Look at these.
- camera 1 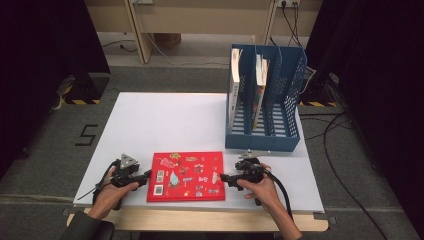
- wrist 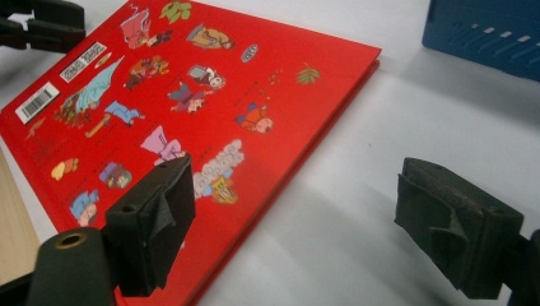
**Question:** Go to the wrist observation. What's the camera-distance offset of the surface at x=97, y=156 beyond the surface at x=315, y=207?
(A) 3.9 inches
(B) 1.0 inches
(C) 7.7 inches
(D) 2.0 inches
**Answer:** D

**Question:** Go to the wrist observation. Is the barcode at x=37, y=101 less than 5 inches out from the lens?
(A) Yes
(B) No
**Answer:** B

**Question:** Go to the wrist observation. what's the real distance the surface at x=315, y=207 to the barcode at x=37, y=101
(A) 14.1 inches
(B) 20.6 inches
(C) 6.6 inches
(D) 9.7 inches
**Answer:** D

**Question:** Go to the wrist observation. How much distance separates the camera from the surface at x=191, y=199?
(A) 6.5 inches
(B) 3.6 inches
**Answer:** B

